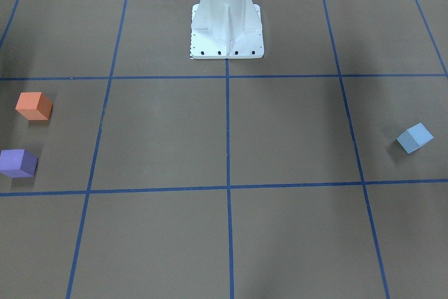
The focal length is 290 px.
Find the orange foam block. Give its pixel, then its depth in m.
(33, 106), 0.840 m
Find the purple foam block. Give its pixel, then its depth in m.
(15, 163), 0.769 m
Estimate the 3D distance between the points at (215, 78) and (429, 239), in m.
0.816
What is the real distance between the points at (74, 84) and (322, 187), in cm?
87.0
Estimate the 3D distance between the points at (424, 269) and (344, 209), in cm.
25.2
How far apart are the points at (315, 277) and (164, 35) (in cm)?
95.0
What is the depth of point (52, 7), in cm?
108.5
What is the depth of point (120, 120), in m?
0.910
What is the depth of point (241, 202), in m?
0.815
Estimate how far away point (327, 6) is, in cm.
116.2
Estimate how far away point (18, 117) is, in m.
0.888
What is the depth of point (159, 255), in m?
0.750
